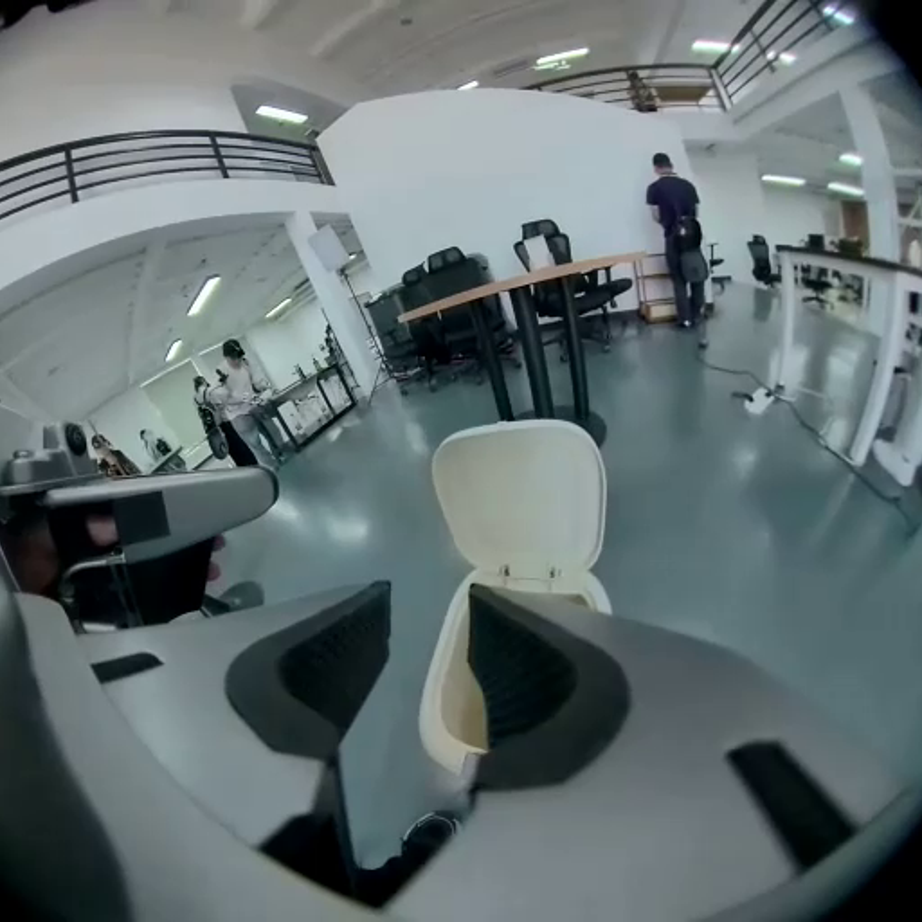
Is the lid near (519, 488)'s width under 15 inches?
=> yep
